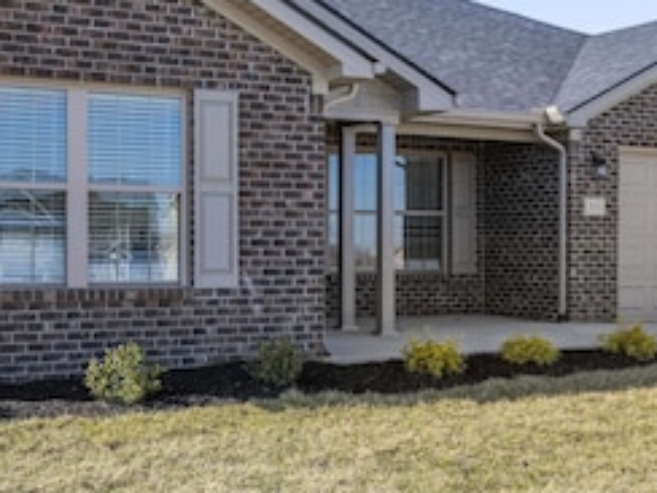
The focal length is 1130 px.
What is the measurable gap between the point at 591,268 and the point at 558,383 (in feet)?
17.6

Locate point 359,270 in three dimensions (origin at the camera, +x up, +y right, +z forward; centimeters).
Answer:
(-32, 43, 1526)

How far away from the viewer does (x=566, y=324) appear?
47.6ft

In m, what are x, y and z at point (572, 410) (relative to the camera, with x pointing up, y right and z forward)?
(-1.26, 1.88, 8.65)

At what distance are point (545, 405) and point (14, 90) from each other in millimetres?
5089

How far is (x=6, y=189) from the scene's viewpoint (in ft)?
31.4

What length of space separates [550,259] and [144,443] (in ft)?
28.3

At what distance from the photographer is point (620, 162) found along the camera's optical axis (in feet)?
49.6

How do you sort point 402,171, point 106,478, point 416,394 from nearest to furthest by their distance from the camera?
point 106,478 → point 416,394 → point 402,171

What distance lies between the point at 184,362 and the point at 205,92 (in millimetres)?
2424

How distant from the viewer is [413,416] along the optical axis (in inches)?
333

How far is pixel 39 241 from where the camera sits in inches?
383

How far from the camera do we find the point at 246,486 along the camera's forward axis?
6540 mm

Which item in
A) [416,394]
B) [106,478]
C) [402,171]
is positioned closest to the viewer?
[106,478]

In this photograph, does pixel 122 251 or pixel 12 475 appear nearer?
pixel 12 475

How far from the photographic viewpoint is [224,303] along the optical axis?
10.4m

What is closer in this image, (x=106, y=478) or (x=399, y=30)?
(x=106, y=478)

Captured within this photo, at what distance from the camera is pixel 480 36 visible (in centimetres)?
1730

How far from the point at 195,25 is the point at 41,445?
4275 millimetres

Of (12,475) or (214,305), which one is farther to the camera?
(214,305)

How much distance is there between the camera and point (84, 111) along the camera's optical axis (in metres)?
9.76

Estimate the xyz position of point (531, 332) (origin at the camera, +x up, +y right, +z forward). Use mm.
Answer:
(-1031, 2457, 13513)

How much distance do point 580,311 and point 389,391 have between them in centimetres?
603
